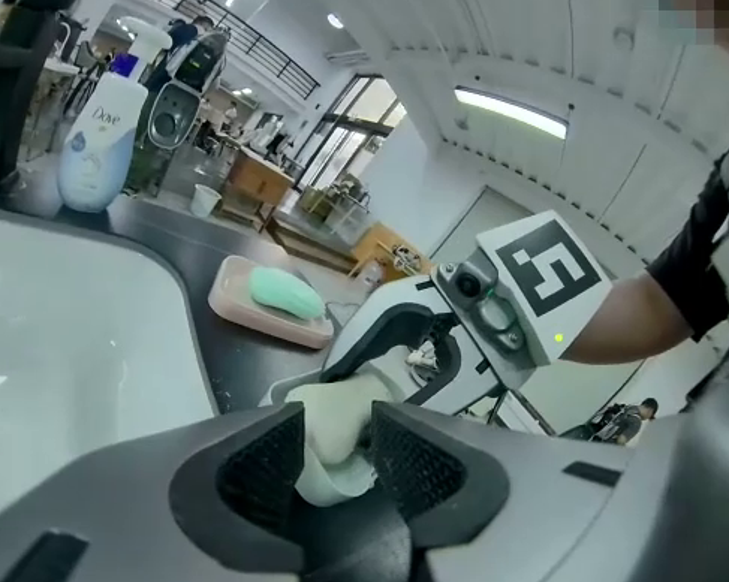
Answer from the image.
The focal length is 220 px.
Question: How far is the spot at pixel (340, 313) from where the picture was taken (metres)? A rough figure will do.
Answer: 2.30 metres.

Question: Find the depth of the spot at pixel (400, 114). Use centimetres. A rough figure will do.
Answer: Estimated at 459 centimetres.

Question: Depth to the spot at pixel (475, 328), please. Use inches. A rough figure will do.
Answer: About 6 inches.

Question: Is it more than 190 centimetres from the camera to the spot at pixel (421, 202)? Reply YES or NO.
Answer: YES

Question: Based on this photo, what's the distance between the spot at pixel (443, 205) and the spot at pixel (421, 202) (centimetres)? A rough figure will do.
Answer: Somewhere around 41 centimetres.

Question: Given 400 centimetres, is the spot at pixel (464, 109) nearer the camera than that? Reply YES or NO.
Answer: YES

